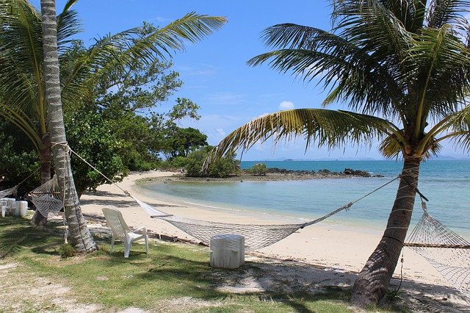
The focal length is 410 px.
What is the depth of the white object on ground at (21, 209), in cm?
889.8
